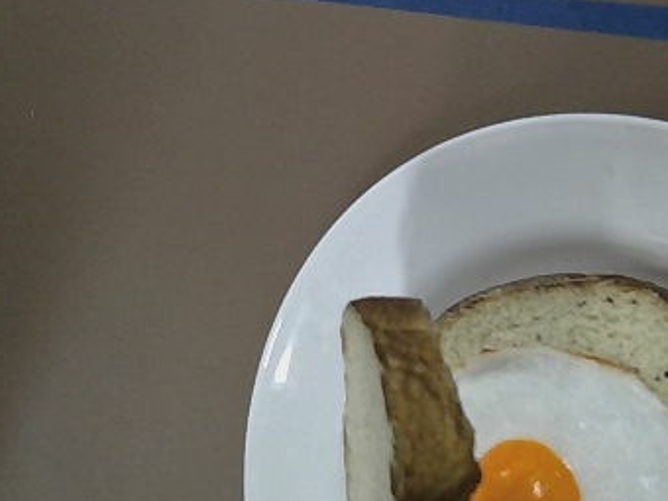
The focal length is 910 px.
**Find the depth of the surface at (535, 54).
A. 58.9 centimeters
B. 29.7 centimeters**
B

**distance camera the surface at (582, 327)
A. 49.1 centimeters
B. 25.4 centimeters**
B

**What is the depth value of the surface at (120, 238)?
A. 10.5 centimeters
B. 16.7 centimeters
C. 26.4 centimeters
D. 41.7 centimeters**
D

